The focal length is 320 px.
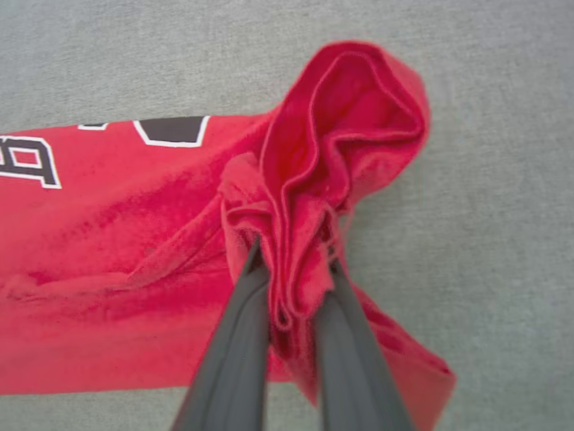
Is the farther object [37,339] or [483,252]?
[37,339]

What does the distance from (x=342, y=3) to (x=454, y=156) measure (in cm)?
10.8

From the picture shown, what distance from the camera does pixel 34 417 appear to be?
0.171 m

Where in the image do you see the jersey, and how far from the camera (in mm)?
(120, 250), 161 mm

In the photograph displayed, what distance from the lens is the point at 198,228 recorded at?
14.7 cm

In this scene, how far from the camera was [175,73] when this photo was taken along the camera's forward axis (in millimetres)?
179

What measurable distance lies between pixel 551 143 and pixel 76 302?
246 millimetres

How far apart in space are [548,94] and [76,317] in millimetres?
261

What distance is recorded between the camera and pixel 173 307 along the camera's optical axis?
15.5 cm

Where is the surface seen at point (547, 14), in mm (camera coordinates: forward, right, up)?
(156, 137, 105)

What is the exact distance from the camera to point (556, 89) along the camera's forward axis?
0.482ft

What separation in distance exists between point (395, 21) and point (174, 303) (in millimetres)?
187

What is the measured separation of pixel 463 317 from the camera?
0.138m

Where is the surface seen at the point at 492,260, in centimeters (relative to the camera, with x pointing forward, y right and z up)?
(13.8, 9.0, -2.0)

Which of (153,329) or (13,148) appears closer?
(153,329)

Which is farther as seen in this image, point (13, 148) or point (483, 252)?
point (13, 148)

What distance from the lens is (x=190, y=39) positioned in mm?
184

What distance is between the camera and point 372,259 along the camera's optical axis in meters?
0.146
